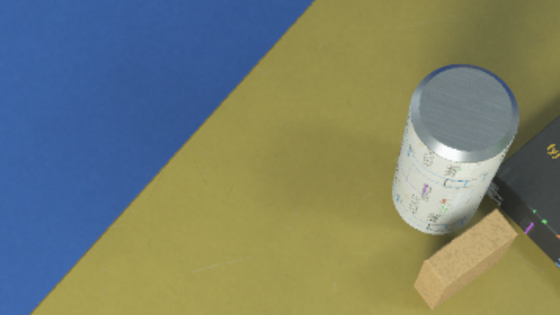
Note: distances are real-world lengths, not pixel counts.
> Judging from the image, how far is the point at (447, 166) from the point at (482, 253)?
0.067 m.
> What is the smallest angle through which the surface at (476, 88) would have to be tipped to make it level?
0 deg.
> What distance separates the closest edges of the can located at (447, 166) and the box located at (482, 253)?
0.011 m.
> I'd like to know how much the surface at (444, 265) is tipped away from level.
1 deg.
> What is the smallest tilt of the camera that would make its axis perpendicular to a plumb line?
69 deg.
